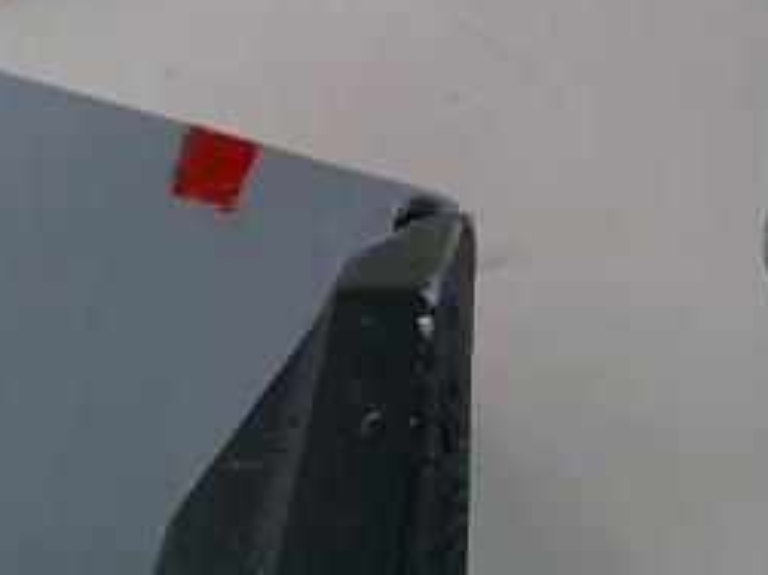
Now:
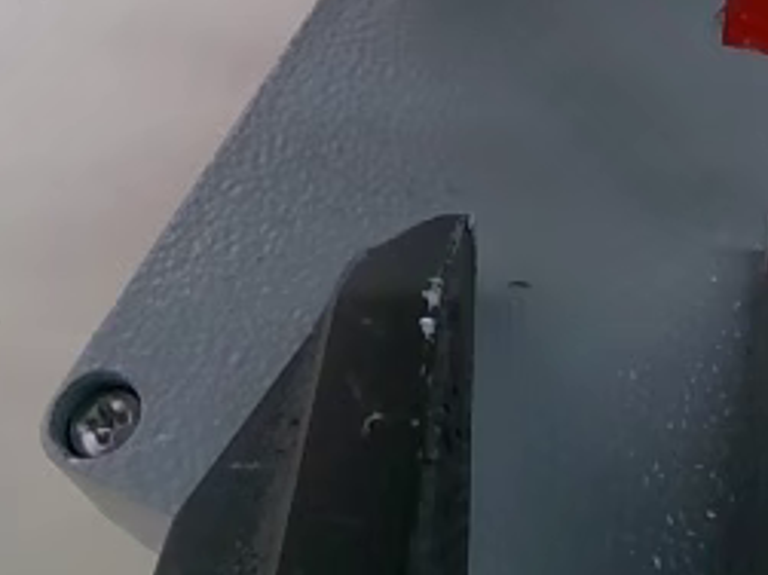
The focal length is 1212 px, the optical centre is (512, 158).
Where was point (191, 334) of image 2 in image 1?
out of view
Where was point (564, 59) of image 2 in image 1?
[44, 216]
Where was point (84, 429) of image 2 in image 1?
out of view
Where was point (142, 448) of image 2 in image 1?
out of view
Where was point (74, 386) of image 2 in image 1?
out of view
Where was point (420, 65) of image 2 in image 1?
out of view
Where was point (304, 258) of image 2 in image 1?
out of view
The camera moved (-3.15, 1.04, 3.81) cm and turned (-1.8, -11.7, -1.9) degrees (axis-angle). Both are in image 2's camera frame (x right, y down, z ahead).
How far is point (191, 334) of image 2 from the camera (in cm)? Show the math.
Same point in image 1: out of view, so can't triangulate
Depth ≈ 10.6 cm
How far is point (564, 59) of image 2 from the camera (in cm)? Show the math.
Same point in image 1: (44, 216)
Lens distortion: small
Corrected for the turn = (44, 216) rotated by (1.8, 11.7, 1.9) degrees = (310, 165)
Shift in x = 310 − 564 = -254 px
Pixels from centre = 310 − 512 = -202 px
Depth = (focal length × move right − pixels from centre × move ahead) / shift = (1212 × (-3.15) − (-202) × 3.81) / (-254) = (-3817.8 − (-769.62)) / (-254) = -3048.18 / (-254) = 12.0 cm
